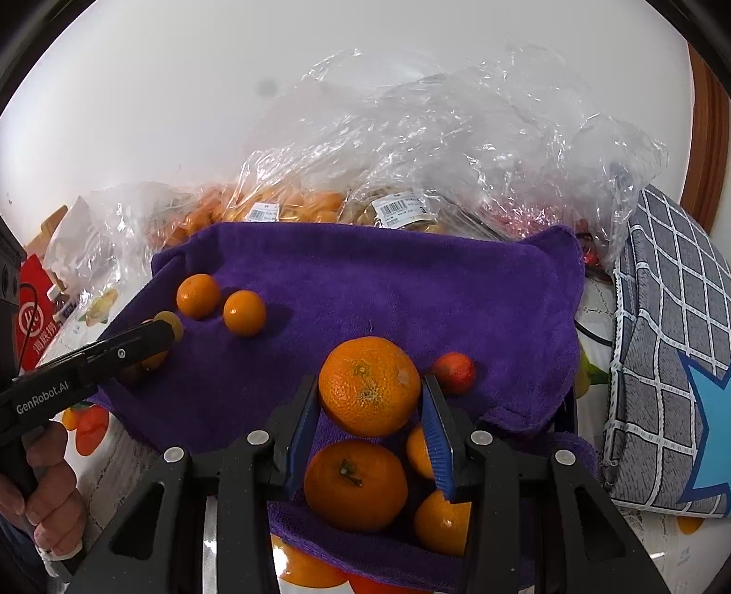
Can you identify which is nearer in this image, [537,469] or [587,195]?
[537,469]

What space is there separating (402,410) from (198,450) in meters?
0.123

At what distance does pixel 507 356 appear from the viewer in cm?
16.0

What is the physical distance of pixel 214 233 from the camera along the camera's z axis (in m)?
0.278

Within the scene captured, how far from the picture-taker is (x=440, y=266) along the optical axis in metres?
0.216

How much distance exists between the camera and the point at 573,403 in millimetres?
102

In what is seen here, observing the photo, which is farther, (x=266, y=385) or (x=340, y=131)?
(x=340, y=131)

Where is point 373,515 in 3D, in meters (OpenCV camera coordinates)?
(0.003, 0.078, 0.082)

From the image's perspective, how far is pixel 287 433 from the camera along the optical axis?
0.250 feet

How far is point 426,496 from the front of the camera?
0.104 metres

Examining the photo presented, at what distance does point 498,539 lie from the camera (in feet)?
0.123

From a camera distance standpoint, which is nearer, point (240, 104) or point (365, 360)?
point (365, 360)

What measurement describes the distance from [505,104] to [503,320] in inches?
6.74

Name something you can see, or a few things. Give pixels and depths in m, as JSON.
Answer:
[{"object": "large orange", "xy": [368, 386], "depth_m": 0.098}, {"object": "small red fruit", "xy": [453, 373], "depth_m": 0.140}]

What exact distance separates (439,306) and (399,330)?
0.038 meters

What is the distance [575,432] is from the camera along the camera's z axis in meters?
0.091

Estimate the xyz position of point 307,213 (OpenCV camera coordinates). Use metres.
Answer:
(-0.059, -0.087, 0.285)

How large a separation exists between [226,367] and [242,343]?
0.073 feet
